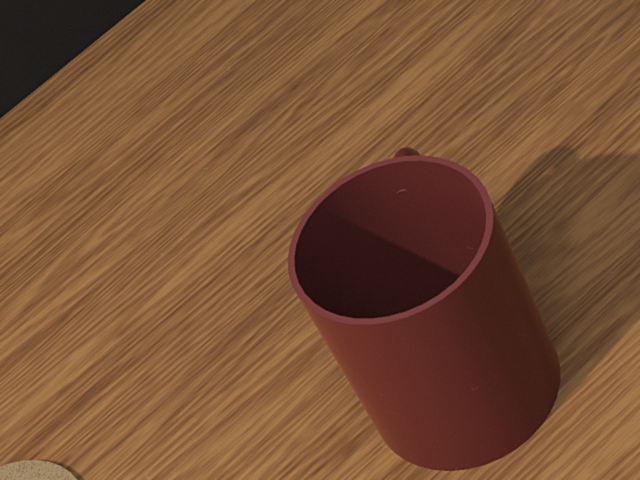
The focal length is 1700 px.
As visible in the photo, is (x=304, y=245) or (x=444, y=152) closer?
(x=304, y=245)

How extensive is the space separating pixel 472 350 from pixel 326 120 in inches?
10.50

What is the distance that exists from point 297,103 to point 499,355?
0.935 ft

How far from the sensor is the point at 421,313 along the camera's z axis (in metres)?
0.68

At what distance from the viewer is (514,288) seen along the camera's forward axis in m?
0.72

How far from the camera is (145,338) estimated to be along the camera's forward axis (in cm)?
88.4

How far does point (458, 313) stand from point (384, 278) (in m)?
0.10

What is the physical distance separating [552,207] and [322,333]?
17.6 cm

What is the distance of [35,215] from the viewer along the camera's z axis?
978 mm

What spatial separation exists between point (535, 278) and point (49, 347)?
265 millimetres

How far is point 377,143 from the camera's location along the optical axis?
0.92 m

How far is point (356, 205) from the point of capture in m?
0.75

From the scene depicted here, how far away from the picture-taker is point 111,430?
0.85 m

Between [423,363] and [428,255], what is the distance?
9.3 cm

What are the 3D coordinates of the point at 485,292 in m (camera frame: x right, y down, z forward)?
(0.068, 0.021, 0.696)

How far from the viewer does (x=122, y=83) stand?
3.370 ft

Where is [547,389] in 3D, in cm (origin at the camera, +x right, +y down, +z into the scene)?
(10.1, 6.7, 75.8)

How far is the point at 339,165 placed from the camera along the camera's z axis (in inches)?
36.02

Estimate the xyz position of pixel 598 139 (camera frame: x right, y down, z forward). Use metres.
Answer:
(0.140, -0.051, 0.860)
